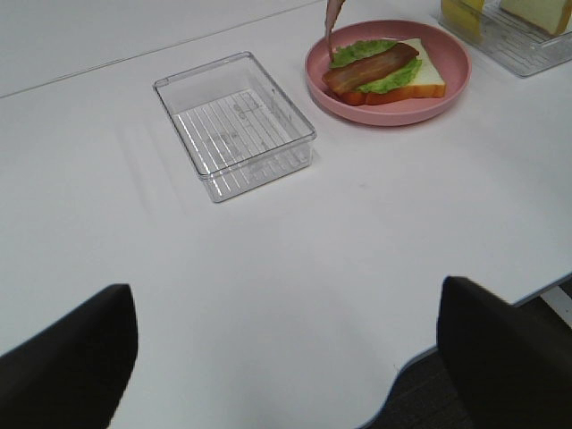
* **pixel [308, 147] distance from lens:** 47.7 cm
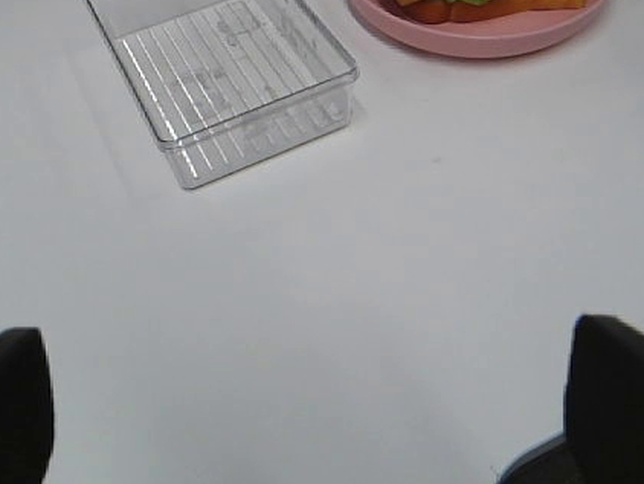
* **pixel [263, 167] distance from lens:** 48.0 cm
